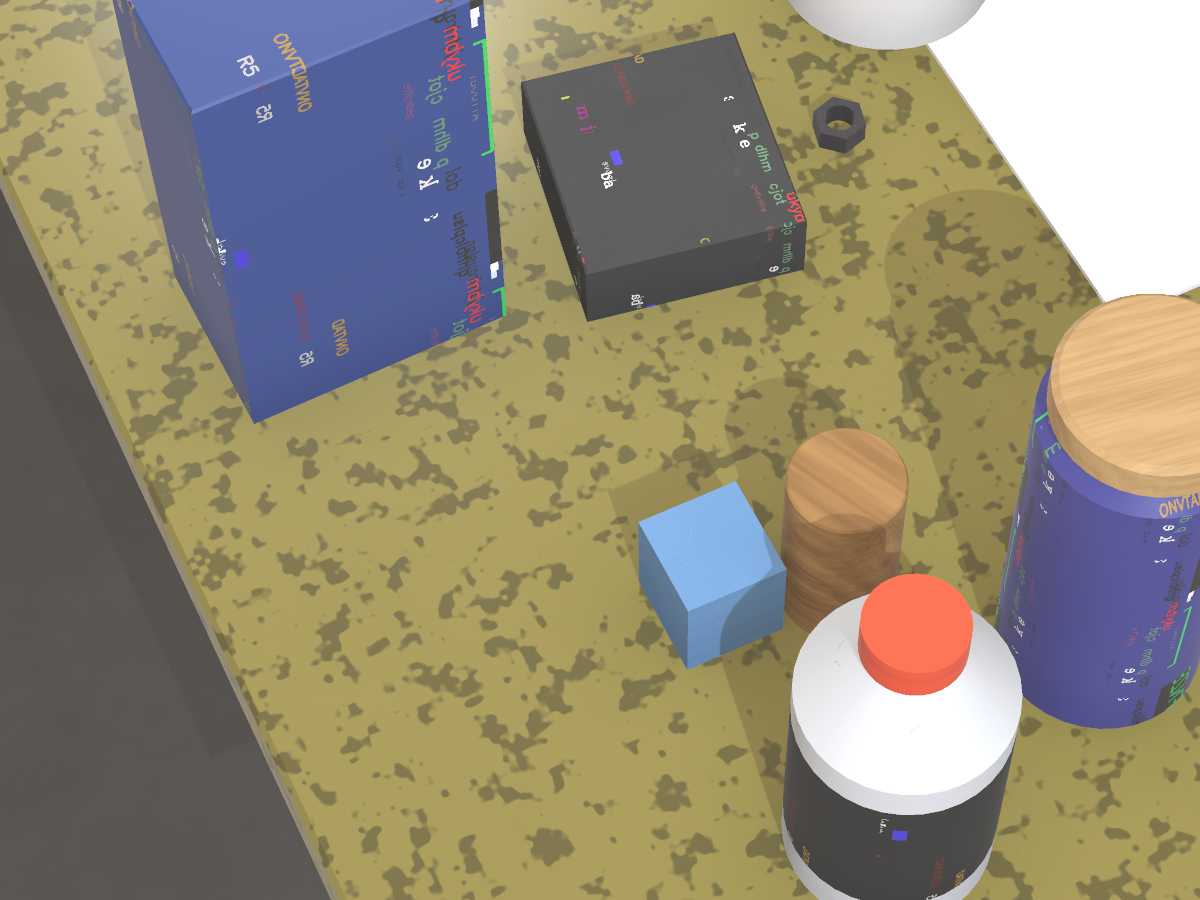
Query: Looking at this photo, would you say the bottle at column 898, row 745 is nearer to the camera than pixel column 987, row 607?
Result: yes
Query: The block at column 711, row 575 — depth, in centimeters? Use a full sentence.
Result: The image puts the block at column 711, row 575 at a depth of 97.1 centimetres.
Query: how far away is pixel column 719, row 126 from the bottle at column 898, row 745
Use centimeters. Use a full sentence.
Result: Pixel column 719, row 126 lies at a distance from the bottle at column 898, row 745 of about 27.5 centimetres.
